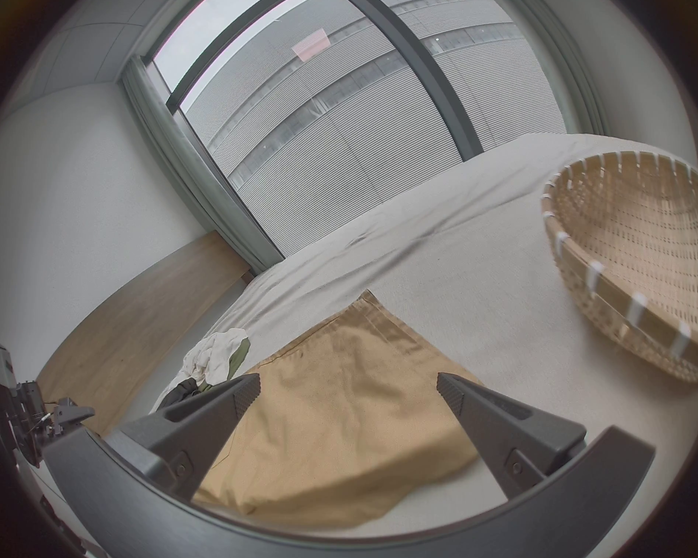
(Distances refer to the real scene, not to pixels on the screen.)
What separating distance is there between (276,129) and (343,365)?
4.306 ft

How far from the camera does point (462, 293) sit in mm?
201

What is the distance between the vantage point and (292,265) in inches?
35.56

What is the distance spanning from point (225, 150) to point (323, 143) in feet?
2.336

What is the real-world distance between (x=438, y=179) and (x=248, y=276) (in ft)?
4.388

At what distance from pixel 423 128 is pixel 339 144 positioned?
0.484 m

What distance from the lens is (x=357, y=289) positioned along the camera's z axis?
350 millimetres

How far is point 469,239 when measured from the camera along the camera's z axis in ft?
0.894

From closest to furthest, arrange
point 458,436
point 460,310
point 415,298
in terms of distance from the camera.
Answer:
point 458,436 → point 460,310 → point 415,298

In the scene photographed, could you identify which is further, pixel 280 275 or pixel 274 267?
pixel 274 267

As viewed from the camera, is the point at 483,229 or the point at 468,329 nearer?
the point at 468,329

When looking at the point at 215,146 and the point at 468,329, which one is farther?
the point at 215,146

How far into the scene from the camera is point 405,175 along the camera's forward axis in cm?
97.9

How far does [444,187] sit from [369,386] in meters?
0.648

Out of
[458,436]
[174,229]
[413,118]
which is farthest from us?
[174,229]

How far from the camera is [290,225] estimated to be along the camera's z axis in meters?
1.211

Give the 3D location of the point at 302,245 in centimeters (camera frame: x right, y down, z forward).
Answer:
(-31.5, -22.2, 125.6)

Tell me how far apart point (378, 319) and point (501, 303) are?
0.149 metres

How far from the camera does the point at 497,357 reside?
12.5 cm

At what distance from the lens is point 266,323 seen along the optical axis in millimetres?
480

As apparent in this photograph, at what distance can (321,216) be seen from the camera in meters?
1.155

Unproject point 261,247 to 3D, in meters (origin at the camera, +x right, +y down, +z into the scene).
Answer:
(-0.594, -0.216, 1.215)

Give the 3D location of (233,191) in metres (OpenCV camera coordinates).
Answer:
(-0.796, -0.604, 1.120)
